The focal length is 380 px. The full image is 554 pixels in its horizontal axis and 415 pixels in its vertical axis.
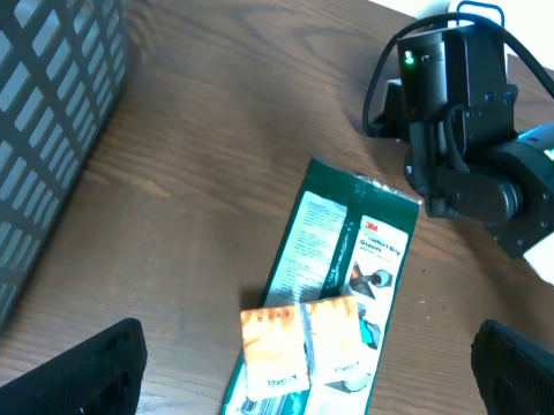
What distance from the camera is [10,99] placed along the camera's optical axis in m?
0.22

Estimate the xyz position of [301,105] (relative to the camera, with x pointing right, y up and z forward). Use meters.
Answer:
(0.031, 0.124, 0.454)

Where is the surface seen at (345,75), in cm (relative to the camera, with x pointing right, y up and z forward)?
(8.9, 17.1, 47.9)

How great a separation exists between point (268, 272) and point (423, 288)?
179 millimetres

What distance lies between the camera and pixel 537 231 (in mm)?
212

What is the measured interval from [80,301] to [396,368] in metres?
0.32

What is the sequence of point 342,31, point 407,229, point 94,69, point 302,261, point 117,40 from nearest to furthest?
point 94,69
point 117,40
point 302,261
point 407,229
point 342,31

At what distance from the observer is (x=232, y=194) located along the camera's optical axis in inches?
16.03

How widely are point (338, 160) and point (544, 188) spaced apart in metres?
0.26

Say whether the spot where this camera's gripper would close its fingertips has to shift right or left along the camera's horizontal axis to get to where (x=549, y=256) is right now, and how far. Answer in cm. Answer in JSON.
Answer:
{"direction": "right", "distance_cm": 15.8}

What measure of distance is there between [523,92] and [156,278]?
567 millimetres

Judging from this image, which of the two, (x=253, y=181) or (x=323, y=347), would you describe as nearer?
(x=323, y=347)

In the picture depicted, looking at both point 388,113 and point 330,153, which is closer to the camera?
point 388,113

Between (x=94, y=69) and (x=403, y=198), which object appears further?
(x=403, y=198)

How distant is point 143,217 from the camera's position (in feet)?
1.26

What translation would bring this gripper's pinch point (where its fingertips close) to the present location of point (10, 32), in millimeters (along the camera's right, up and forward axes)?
(-140, 122, 103)

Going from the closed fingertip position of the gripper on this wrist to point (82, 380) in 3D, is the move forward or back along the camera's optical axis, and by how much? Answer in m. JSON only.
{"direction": "back", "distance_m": 0.022}

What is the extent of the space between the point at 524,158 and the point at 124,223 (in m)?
0.34

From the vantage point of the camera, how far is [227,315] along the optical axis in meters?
0.37

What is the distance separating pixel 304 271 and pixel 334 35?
319mm

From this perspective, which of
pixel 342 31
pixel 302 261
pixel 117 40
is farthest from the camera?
pixel 342 31

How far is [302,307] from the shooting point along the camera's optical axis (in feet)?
1.14

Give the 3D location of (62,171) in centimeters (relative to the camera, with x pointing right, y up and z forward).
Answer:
(-17.9, 3.1, 32.9)

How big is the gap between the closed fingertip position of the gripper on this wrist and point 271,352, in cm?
25.5

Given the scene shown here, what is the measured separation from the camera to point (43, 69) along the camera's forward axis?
0.784 ft

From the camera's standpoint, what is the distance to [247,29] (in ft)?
1.55

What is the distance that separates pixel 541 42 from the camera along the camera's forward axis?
52.0 cm
